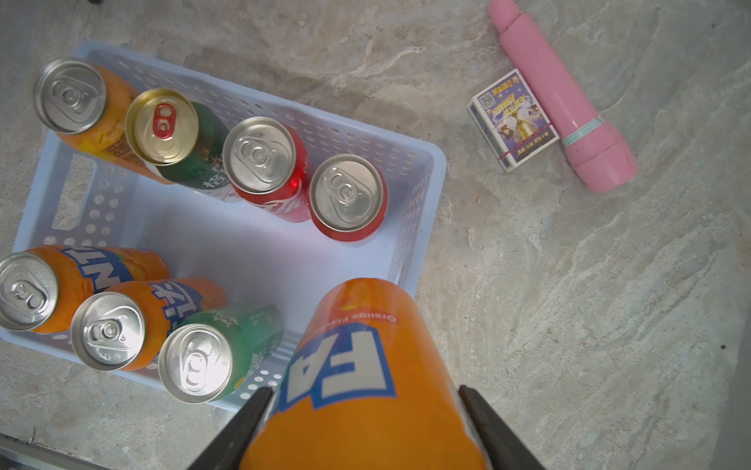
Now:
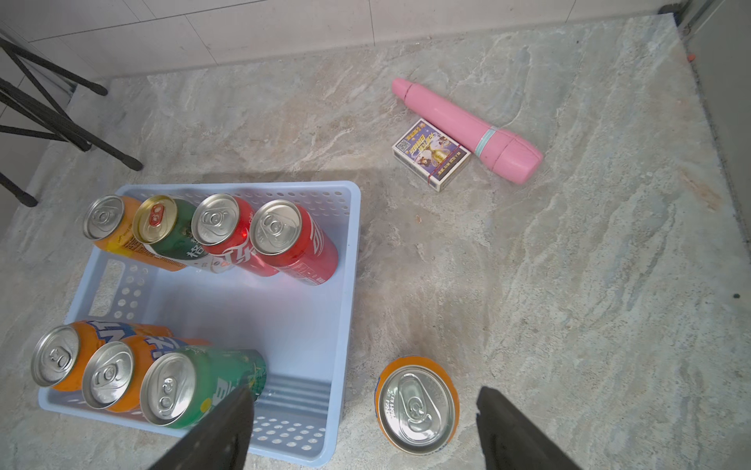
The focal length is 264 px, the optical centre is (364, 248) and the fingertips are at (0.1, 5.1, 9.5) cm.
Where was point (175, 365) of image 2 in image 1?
[202, 338]
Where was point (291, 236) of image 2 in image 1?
[363, 209]
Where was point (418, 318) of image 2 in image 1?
[452, 306]
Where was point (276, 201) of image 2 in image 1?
[348, 154]
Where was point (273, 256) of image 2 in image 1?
[338, 232]
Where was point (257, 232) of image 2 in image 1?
[320, 193]
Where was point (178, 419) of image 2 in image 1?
[210, 398]
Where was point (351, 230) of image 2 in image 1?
[427, 211]
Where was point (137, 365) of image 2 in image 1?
[149, 327]
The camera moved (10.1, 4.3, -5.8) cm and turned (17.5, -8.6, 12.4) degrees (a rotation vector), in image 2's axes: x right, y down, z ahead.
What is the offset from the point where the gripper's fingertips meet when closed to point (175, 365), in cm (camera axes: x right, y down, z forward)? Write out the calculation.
Match in image 1: (202, 338)
Lens distortion: small
With the camera's turn undone = (202, 338) rotated by (-17.5, 8.6, -12.4) degrees = (262, 464)
Disparity in y = 464 - 365 = 99 px
Pixels from centre = 464 - 248 = 216 px
Depth = (focal length × move down - pixels from centre × move ahead) / disparity = (264 × 4.3 - 216 × (-5.8)) / 99 = (1135.2 - (-1252.8)) / 99 = 2388 / 99 = 24.1 cm
Right of the camera ≈ -17.3 cm
Down from the camera ≈ 9.9 cm
From the fingertips = (right, down, depth) - fingertips = (-17.3, 9.9, 24.1) - (0.1, 5.1, 9.5) = (-17.4, 4.8, 14.6) cm
Is that point where the fingertips would close? no
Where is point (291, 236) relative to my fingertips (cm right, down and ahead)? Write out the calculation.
Match in image 1: (363, 209)
Lens distortion: small
With the camera's turn undone = (363, 209) rotated by (-17.5, 8.6, -12.4) degrees = (403, 287)
Disparity in x = 403 - 291 = 112 px
Pixels from centre = 403 - 364 = 39 px
Depth = (focal length × move right - pixels from centre × move ahead) / disparity = (264 × 10.1 - 39 × (-5.8)) / 112 = (2666.4 - (-226.2)) / 112 = 2892.6 / 112 = 25.8 cm
Right of the camera = (x - centre x) × depth / focal length = (291 - 364) × 25.8 / 264 = -7.1 cm
Down from the camera = (y - centre y) × depth / focal length = (236 - 248) × 25.8 / 264 = -1.2 cm
From the fingertips = (right, down, depth) - fingertips = (-7.1, -1.2, 25.8) - (0.1, 5.1, 9.5) = (-7.2, -6.3, 16.3) cm
Is that point where the fingertips would close? no
